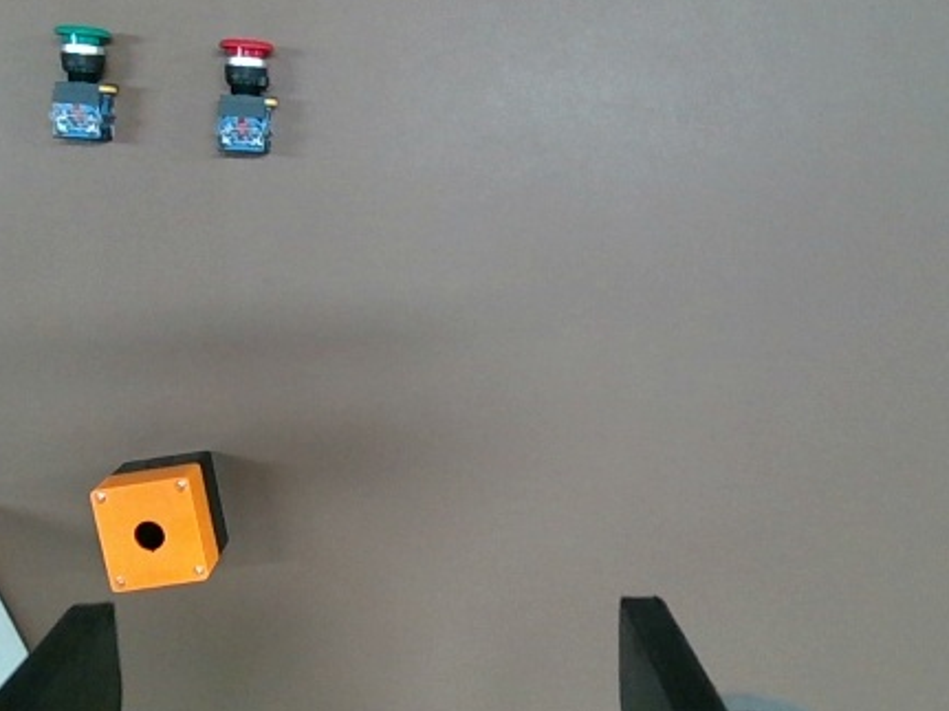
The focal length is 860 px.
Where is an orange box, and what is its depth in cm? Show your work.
Position in the image: (159, 516)
Endpoints: (99, 535), (220, 510)
Span in the image = sqrt((220 - 99)^2 + (535 - 510)^2) = 124 px
Real span: about 8.6 cm
Depth = focal length * real span / span in the image = 860 * 8.6 / 124 = 59.6 cm
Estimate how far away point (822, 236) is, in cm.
63.0
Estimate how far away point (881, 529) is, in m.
0.661
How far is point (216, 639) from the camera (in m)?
0.684
